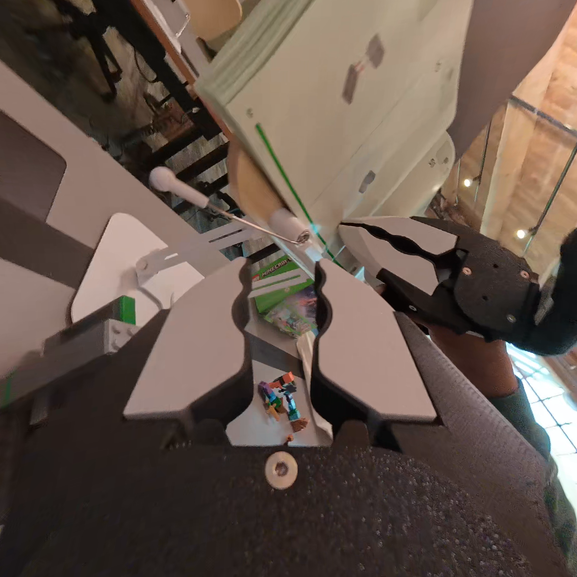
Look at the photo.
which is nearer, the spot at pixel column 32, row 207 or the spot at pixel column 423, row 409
Looks like the spot at pixel column 423, row 409.
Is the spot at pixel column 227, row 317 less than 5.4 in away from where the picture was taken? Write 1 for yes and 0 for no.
1
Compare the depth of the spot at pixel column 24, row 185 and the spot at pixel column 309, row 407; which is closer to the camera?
The spot at pixel column 24, row 185 is closer.
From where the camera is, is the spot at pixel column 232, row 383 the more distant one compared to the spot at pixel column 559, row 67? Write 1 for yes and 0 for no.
0
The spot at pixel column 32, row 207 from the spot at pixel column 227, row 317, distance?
Estimated: 8.8 in.
